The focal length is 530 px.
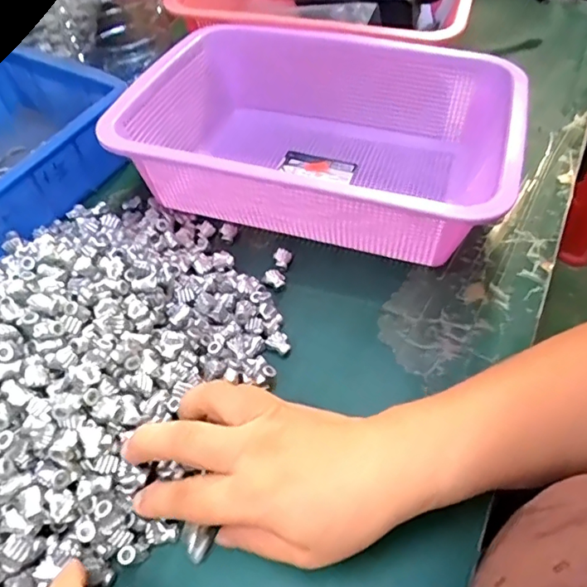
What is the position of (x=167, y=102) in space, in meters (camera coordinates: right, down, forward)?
(-0.108, -0.163, 0.450)

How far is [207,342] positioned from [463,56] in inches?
12.85

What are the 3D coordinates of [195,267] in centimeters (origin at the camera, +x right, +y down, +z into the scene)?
(-7.4, -2.0, 39.6)

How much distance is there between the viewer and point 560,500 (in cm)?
24.5

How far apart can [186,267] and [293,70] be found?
23.4 centimetres

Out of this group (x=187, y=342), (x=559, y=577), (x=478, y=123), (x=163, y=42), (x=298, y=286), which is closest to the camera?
(x=559, y=577)

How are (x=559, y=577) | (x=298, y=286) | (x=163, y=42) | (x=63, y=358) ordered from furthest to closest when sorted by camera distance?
1. (x=163, y=42)
2. (x=298, y=286)
3. (x=63, y=358)
4. (x=559, y=577)

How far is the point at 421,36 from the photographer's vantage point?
1.537 feet

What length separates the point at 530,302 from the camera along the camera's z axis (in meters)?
0.392

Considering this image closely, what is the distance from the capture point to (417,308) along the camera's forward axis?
1.275 feet

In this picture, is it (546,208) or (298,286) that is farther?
(546,208)

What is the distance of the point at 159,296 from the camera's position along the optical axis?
0.358m

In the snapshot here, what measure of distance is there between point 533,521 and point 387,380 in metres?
0.134

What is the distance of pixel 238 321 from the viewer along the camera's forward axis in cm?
37.1

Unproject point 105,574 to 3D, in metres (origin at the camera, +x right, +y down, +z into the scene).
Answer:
(-0.101, 0.151, 0.283)

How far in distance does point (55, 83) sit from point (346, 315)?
360 millimetres

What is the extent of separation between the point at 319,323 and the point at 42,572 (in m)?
0.221

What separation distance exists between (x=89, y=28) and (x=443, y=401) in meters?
0.538

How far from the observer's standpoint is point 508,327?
378 millimetres

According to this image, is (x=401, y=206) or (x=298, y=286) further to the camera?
(x=298, y=286)

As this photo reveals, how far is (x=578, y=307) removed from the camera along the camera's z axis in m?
1.292

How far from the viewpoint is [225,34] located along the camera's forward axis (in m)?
0.485
